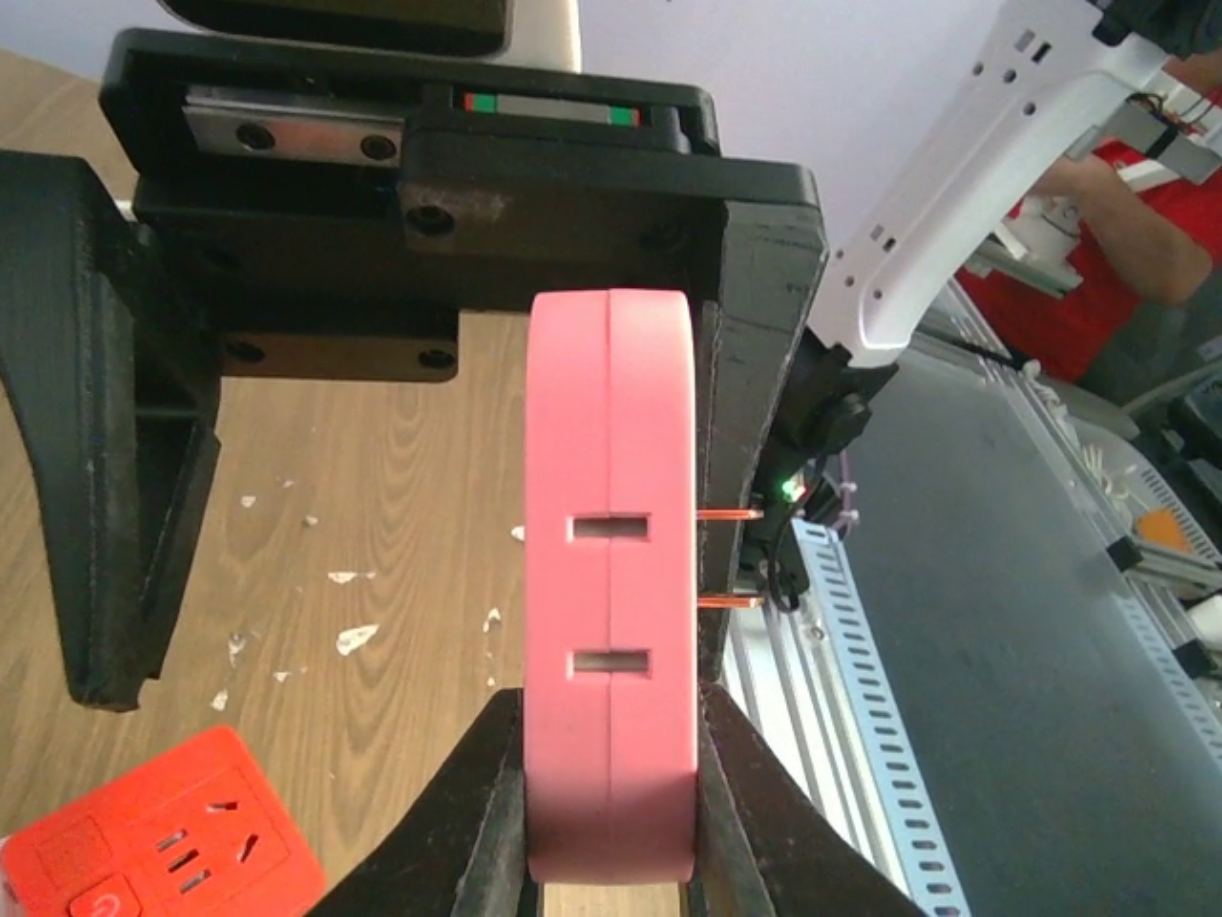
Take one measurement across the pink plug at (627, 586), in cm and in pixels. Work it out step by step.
Actual size: about 1.6 cm
Endpoints: (526, 586), (695, 586)
Size in pixels = 695 - 526 = 169 px
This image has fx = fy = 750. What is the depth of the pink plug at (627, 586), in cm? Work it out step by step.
Depth = focal length * actual size / size in pixels = 750 * 1.6 / 169 = 7.1 cm
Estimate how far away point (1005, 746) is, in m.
0.50
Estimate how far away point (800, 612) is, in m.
0.50
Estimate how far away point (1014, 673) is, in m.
0.56
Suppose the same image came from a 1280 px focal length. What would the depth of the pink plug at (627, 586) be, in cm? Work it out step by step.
Depth = focal length * actual size / size in pixels = 1280 * 1.6 / 169 = 12.1 cm
